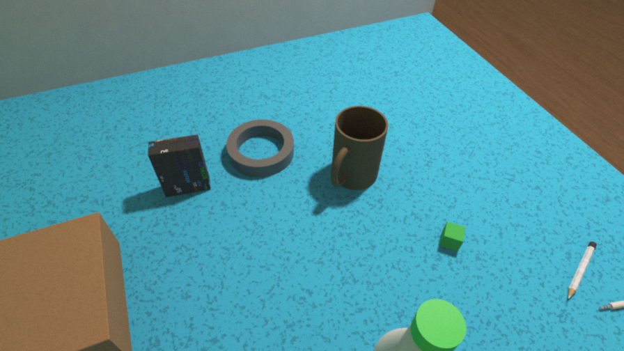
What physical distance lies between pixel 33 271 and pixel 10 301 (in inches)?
1.37

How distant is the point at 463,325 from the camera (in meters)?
0.243

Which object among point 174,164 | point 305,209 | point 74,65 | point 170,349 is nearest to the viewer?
point 170,349

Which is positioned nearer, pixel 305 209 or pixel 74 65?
pixel 305 209

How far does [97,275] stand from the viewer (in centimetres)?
42.9

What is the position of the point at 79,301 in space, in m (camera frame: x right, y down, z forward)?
(-0.238, 0.130, 0.410)

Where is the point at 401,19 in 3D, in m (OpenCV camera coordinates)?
(0.211, -0.369, 0.943)

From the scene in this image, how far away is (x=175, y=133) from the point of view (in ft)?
2.228

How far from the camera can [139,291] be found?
495 mm

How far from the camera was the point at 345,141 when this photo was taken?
53.9cm

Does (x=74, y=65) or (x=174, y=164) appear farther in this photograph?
(x=74, y=65)

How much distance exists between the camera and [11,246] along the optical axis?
1.478ft

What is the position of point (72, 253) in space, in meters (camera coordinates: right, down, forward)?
(-0.267, 0.087, 0.445)

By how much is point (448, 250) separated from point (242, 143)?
35.9 centimetres

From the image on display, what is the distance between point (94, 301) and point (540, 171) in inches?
25.29

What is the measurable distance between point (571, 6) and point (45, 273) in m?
2.779

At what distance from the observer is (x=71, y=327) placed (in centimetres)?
39.3

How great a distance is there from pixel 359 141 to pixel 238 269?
0.754 feet

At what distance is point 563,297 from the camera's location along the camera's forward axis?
0.499 meters

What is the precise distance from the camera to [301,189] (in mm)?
604

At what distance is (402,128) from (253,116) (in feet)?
0.866

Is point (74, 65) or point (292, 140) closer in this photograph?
point (292, 140)

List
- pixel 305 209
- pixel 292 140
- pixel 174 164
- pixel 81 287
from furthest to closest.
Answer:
pixel 292 140, pixel 305 209, pixel 174 164, pixel 81 287
